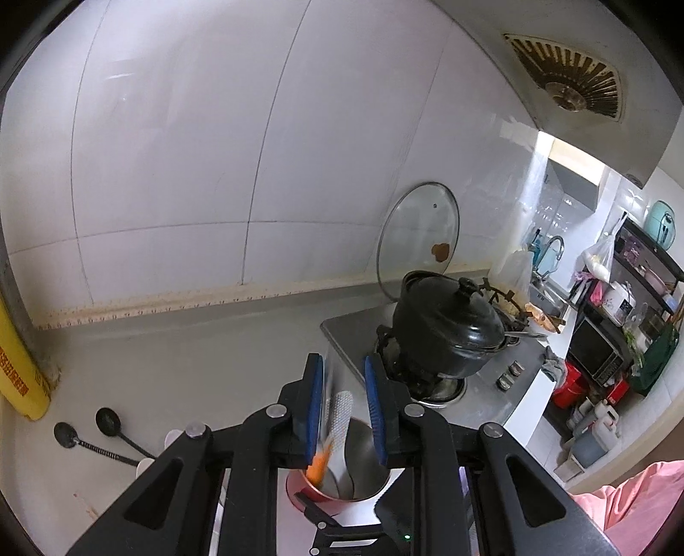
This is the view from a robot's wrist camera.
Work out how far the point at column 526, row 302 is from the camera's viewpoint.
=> Roughly 0.818 meters from the viewpoint.
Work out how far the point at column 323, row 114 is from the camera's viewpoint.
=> Roughly 0.348 meters from the viewpoint.
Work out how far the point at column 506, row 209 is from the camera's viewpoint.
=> Roughly 0.887 meters from the viewpoint.
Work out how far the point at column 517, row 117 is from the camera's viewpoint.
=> Roughly 0.577 meters from the viewpoint.
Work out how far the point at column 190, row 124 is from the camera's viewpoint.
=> Roughly 0.256 meters from the viewpoint.
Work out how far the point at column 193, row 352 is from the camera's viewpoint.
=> Roughly 0.386 meters from the viewpoint.
